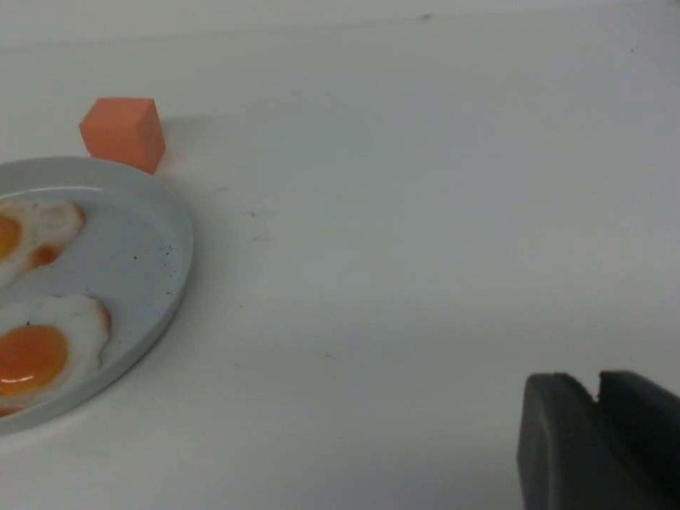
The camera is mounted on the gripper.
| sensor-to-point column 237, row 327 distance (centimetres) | 30.3 |
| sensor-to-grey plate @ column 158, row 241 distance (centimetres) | 34.5 |
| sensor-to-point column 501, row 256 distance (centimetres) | 33.2 |
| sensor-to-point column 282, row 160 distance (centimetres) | 40.2 |
